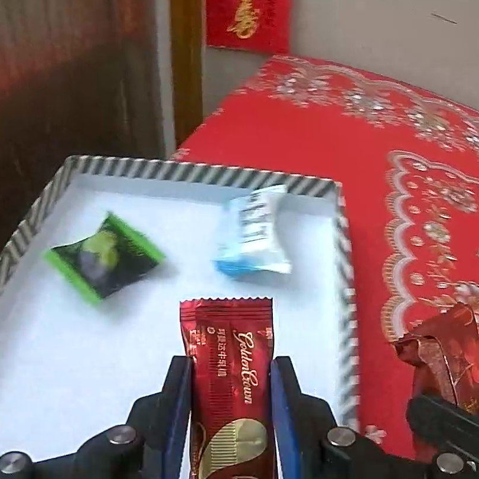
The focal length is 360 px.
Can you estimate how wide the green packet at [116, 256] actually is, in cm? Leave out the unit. 4.0
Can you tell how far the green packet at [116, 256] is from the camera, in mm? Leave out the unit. 225
